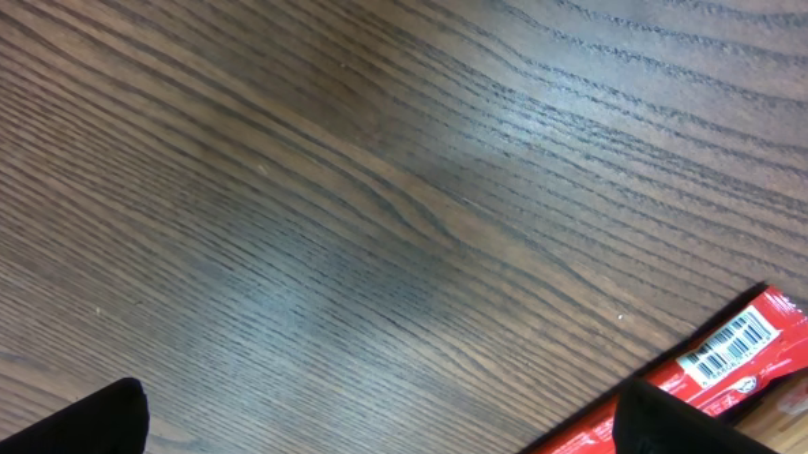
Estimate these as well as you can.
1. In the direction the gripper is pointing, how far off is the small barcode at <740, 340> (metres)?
0.06 m.
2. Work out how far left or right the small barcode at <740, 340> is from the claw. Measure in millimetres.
Right by 138 mm.
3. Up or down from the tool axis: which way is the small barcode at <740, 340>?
Down.
